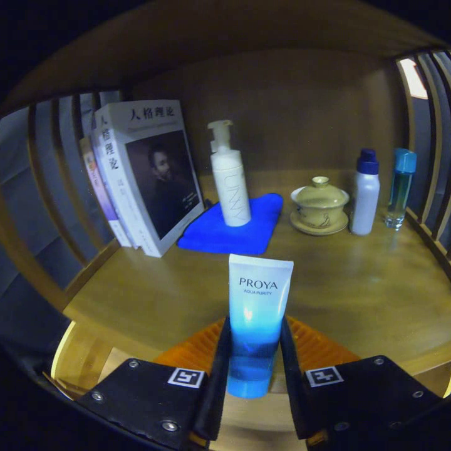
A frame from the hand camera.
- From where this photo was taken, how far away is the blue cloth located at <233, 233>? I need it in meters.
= 0.277
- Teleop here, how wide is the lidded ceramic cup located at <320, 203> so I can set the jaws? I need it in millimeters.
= 64
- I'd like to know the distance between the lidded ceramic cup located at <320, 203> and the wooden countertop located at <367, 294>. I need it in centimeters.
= 13.4
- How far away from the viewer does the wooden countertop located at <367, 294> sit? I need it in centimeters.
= 17.8
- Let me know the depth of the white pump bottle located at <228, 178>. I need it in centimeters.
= 26.2
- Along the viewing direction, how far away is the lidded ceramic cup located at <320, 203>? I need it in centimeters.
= 24.0
